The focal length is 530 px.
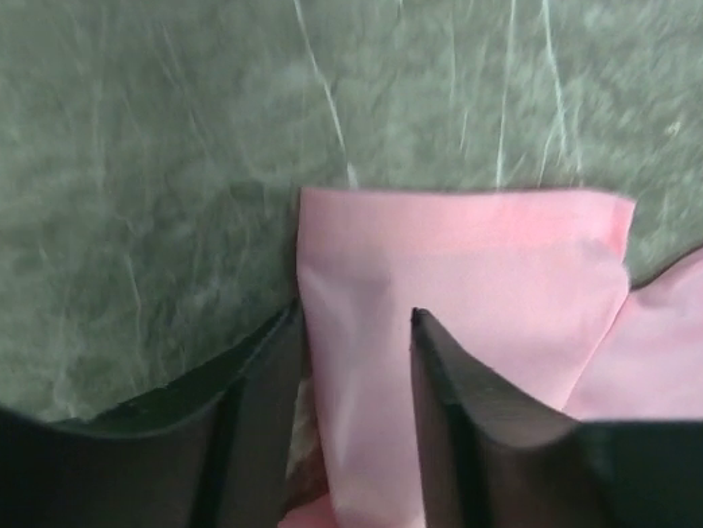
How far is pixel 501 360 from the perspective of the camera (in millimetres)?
192

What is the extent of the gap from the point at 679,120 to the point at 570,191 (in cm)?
9.2

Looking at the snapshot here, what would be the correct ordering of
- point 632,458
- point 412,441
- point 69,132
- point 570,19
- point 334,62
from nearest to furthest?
point 632,458
point 69,132
point 334,62
point 412,441
point 570,19

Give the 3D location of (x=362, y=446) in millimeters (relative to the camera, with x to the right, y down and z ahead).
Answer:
(4, 56, 161)

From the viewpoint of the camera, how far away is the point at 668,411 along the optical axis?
294mm

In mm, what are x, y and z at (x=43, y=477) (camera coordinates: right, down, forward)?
(-24, 17, 42)

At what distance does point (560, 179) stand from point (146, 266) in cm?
16.0

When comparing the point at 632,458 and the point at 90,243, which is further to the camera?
the point at 90,243

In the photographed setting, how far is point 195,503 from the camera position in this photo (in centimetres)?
6.6

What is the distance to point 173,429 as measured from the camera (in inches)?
2.55

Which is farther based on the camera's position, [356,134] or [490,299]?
[490,299]

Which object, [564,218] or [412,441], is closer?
[412,441]

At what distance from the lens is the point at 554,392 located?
0.684ft

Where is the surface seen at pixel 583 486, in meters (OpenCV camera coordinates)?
(0.015, 0.014, 0.034)

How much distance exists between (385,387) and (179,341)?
2.47 inches

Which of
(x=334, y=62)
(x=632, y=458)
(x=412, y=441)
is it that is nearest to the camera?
(x=632, y=458)

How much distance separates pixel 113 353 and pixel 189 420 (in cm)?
7.4

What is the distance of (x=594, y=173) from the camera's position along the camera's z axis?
0.724ft

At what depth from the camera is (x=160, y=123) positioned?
0.13m

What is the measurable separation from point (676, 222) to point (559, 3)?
141 mm

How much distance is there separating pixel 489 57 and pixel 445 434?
0.14m

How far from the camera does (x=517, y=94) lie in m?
0.19

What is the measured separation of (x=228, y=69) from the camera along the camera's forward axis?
0.13 meters
